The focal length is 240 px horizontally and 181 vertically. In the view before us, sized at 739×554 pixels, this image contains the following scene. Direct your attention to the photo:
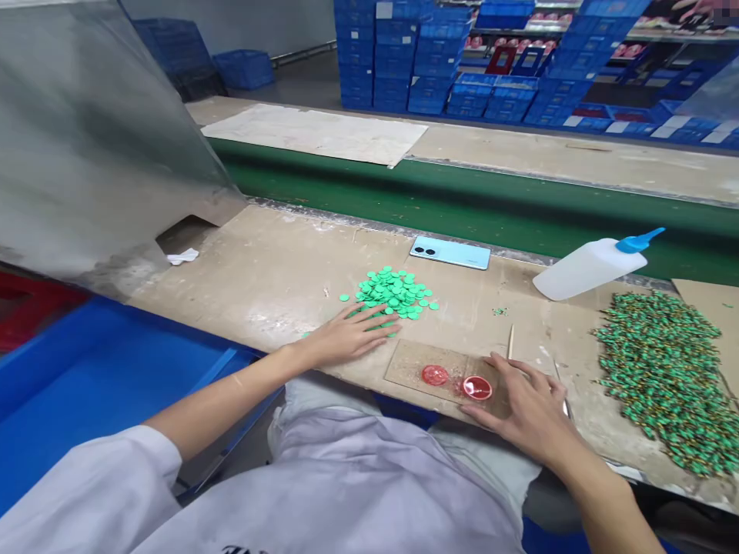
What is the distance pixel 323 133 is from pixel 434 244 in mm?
767

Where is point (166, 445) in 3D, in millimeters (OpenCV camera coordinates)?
(-207, 229, 243)

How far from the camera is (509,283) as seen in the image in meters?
0.481

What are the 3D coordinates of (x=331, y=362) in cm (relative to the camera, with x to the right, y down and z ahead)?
(-5.6, 16.8, 35.5)

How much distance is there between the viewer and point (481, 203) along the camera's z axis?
2.111ft

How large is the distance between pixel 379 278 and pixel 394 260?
0.072m

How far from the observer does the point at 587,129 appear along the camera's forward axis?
230.7 centimetres

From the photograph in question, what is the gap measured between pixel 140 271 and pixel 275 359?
1.291 ft

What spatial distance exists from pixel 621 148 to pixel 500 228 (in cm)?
78.3

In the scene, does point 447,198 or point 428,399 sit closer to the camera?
point 428,399

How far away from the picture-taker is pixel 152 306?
0.468m

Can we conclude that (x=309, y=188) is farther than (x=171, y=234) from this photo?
Yes

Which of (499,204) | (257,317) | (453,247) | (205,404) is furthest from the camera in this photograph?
(499,204)

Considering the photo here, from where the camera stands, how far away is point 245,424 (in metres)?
0.781

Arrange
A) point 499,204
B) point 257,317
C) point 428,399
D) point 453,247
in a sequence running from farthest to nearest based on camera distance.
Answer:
point 499,204, point 453,247, point 257,317, point 428,399

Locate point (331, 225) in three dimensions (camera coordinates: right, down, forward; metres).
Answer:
(-0.093, -0.167, 0.586)

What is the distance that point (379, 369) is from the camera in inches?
15.06

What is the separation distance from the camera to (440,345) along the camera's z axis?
40.0 centimetres

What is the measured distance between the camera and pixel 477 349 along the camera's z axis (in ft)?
1.291

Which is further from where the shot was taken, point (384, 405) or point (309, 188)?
point (309, 188)

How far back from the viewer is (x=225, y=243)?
559 mm

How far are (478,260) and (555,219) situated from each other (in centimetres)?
29.2

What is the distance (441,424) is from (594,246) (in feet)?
1.786
